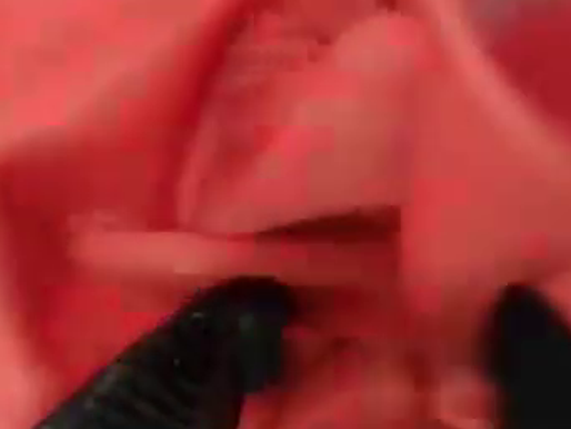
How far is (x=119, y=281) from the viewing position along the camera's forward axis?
0.467 ft

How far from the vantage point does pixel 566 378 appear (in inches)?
4.05

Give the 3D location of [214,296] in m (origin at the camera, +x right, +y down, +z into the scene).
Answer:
(-0.012, 0.014, 0.128)

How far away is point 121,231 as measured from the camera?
138 mm

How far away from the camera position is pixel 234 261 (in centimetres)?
13.5

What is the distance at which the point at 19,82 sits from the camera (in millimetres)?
125

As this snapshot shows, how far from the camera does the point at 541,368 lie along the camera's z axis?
0.346 feet

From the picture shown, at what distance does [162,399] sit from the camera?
10.2 cm

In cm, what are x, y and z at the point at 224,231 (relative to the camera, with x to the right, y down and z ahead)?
(-1.1, 0.3, 13.4)

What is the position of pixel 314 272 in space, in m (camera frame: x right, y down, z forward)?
(0.005, 0.010, 0.135)

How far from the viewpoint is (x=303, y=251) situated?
13.4 centimetres

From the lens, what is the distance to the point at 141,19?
0.118 meters
